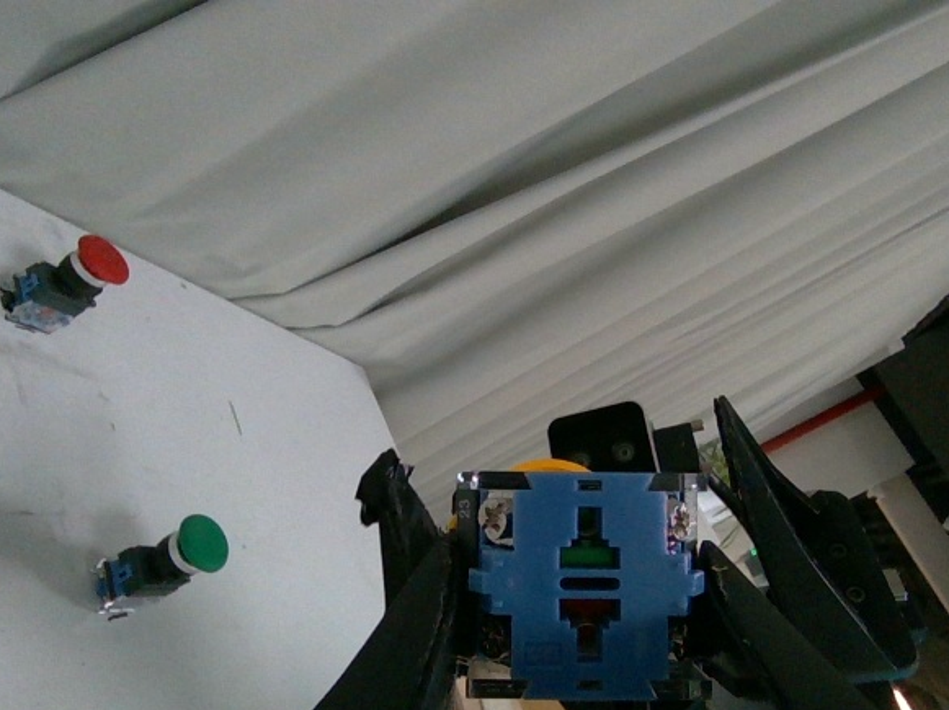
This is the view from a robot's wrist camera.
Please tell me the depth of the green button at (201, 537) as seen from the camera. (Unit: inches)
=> I'd estimate 15.5 inches.
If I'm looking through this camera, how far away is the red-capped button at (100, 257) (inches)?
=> Roughly 17.3 inches from the viewpoint.
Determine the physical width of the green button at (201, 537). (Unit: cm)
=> Roughly 3.1 centimeters.
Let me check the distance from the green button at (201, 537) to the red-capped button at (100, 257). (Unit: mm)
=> Best guess: 208 millimeters.
